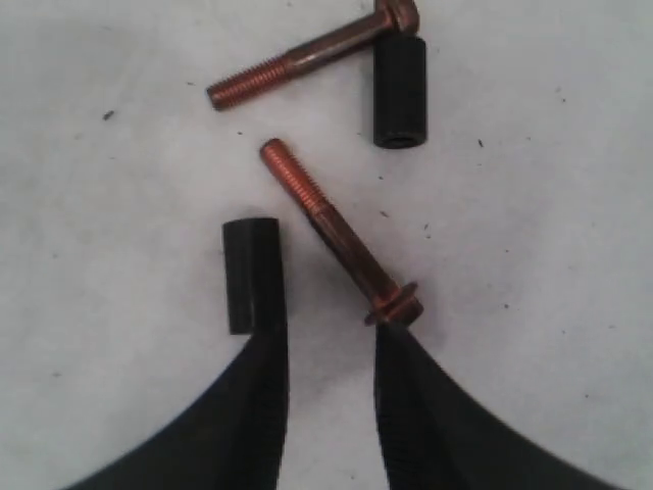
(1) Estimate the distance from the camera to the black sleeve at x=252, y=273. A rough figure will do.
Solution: 15 cm
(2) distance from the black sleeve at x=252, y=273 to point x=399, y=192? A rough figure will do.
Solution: 6 cm
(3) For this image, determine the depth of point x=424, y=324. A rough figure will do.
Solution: 17 cm
